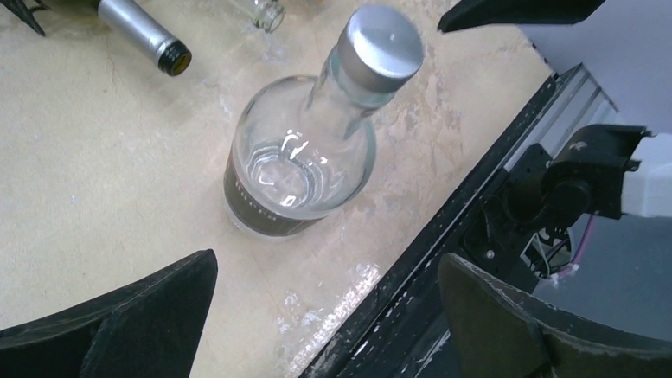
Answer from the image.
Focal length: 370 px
Relative to my fingertips, how far to the side is the silver cap?
A: 0.8 inches left B: 0.8 inches right
B
lateral delta fingertips to the bottle seen at (304,144)
[inches]
0.6 inches left
How much further along its pointing direction must the tool tip go to reach the level of the silver cap?
A: 1.5 inches B: 3.1 inches C: 4.5 inches D: 2.1 inches
D
Tool tip moves 1 inch along its heading. Still short of the bottle seen at (304,144) afterwards?
A: Yes B: No
A
